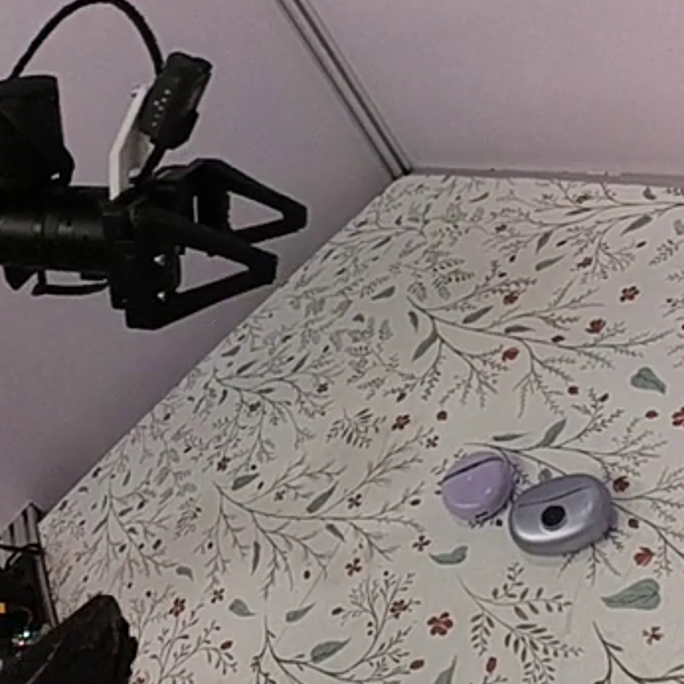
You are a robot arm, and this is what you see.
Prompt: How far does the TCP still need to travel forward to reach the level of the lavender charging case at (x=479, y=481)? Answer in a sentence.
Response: Along the tool axis, the lavender charging case sits beyond the tool tip by 270 mm.

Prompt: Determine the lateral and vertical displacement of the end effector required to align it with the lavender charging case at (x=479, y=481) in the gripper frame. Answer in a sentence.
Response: In the end effector's frame, pointing the fingers straight at the lavender charging case at (x=479, y=481) calls for a shift of 46 mm to the right and 206 mm down.

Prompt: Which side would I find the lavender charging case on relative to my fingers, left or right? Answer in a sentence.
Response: The lavender charging case is positioned to the gripper's right.

